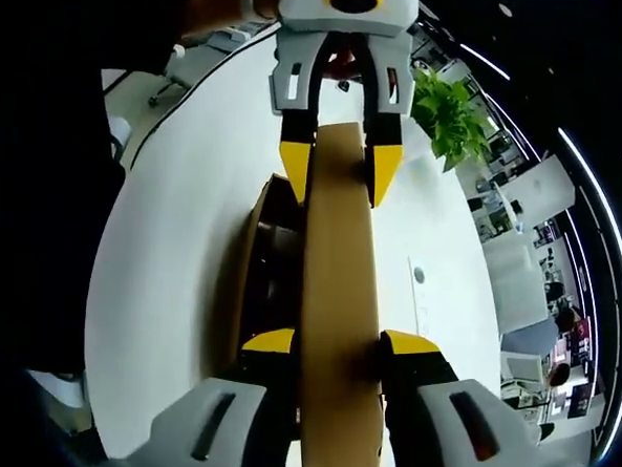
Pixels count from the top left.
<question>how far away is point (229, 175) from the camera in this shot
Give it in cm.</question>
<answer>33.6 centimeters</answer>
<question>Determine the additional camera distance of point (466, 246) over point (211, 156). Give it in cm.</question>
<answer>33.3 centimeters</answer>
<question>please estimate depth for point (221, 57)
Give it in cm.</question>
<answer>102.5 centimeters</answer>
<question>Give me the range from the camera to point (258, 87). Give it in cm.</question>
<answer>47.0 centimeters</answer>
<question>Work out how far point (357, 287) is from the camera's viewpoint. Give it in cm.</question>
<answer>11.3 centimeters</answer>
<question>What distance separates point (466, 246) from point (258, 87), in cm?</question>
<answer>84.4 centimeters</answer>
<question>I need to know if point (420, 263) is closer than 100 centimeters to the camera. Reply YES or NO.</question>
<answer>YES</answer>
